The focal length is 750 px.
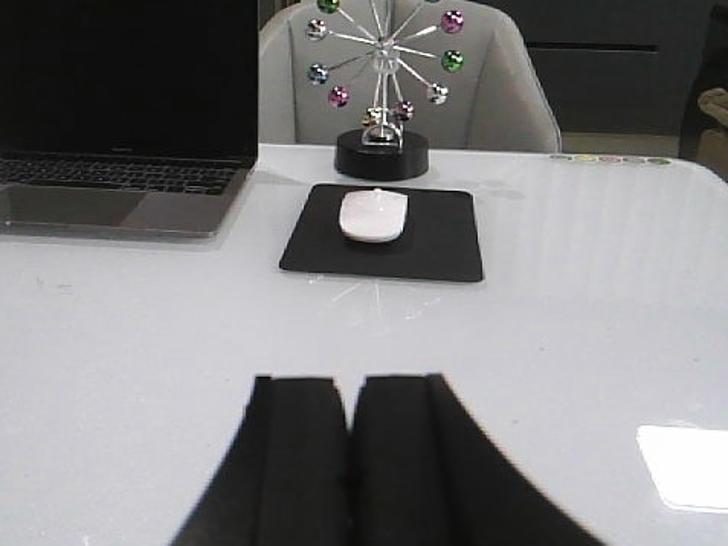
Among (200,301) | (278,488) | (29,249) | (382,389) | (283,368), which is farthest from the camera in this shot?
(29,249)

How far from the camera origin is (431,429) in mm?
105

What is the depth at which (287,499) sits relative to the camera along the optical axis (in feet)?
0.29

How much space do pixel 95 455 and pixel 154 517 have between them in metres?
0.06

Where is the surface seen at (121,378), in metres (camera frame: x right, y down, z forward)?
(-0.148, 0.064, 0.458)

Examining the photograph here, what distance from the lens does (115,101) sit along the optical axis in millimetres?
803

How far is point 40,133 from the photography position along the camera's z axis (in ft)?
2.68

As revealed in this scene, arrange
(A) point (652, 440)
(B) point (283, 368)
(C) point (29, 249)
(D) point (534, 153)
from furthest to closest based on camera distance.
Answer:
(D) point (534, 153) > (C) point (29, 249) > (B) point (283, 368) > (A) point (652, 440)

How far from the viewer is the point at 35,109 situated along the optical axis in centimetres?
80.9

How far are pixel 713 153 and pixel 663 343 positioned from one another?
47.30 inches

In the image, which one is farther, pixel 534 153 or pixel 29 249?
pixel 534 153

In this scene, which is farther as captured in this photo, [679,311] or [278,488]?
[679,311]

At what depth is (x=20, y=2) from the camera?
2.539 feet

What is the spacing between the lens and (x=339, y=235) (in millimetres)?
656

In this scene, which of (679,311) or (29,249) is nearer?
(679,311)

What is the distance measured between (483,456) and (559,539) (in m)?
0.02

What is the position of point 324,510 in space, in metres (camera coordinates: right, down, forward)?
(-0.005, 0.027, 0.087)

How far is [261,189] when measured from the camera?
2.474 ft

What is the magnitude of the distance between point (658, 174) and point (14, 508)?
71.6 cm

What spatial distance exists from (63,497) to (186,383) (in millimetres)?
104

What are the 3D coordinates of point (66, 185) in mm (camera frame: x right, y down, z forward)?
(-291, -86, 724)

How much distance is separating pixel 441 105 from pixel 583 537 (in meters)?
0.95

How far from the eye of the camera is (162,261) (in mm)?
601
